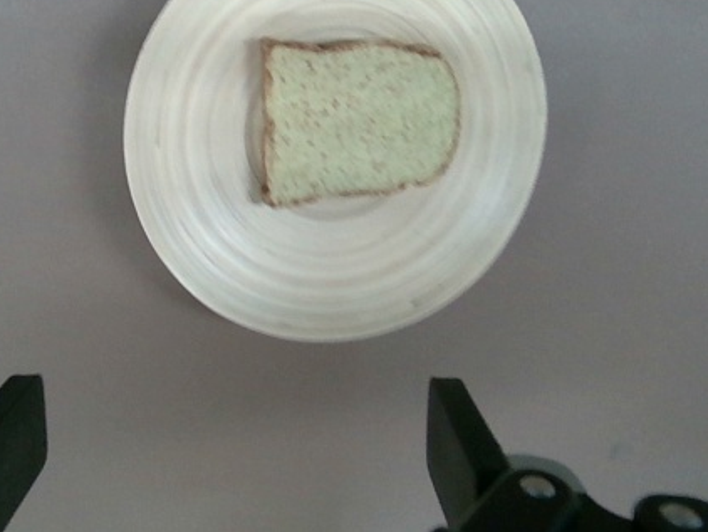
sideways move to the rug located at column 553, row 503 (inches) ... not in frame
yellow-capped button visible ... no
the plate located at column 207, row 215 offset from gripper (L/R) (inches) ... left by 1.6
